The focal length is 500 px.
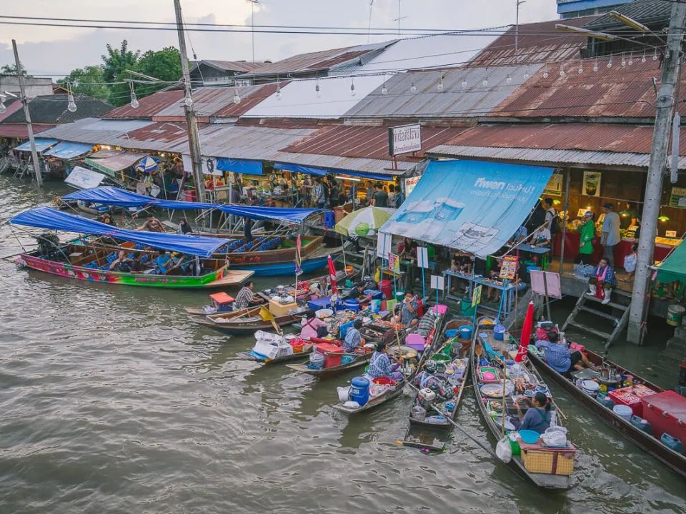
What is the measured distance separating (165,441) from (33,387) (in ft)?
15.9

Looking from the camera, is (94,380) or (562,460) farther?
(94,380)

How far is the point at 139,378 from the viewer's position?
13291 millimetres

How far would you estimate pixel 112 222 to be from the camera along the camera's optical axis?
82.8 ft

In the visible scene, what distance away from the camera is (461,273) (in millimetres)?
14943

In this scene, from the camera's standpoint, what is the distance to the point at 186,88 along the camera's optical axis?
68.1 ft

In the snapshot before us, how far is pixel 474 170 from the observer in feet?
52.1

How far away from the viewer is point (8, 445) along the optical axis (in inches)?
431

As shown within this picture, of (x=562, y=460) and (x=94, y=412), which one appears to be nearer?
(x=562, y=460)

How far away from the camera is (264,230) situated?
22.9 metres

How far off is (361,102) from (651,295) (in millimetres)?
17303

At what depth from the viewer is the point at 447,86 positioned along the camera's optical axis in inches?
893

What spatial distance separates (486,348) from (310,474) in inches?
213

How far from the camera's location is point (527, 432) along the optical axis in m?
9.01

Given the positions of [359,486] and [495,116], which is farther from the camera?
[495,116]

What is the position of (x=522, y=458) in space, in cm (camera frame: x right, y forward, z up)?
(320, 882, -359)

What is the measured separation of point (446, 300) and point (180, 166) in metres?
22.3

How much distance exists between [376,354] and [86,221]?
1491 cm

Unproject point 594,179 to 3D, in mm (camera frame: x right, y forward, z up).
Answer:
(7915, 15603, 2442)

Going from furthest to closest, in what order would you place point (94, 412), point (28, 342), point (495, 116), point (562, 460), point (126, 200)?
point (126, 200) > point (495, 116) > point (28, 342) > point (94, 412) > point (562, 460)

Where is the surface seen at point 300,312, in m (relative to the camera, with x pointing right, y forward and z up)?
(-1.31, 15.55, -1.72)

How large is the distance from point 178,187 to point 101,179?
15.4 ft

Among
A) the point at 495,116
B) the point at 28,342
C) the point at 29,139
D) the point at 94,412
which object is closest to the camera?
the point at 94,412
